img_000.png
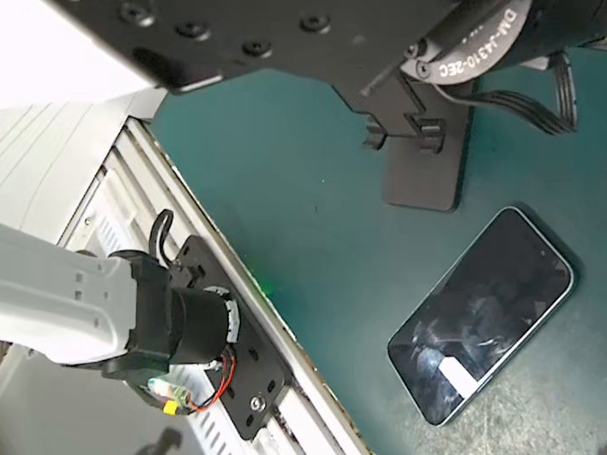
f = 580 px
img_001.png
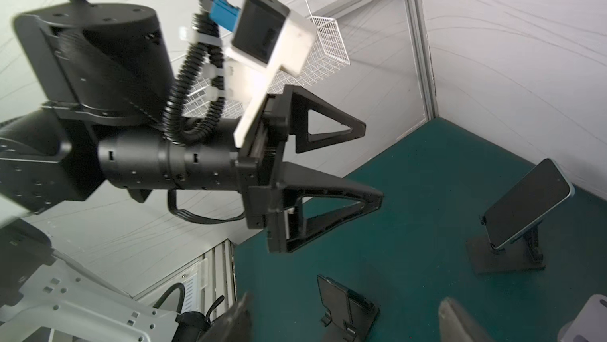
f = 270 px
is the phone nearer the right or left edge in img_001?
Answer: Right.
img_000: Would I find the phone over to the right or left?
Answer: Right.
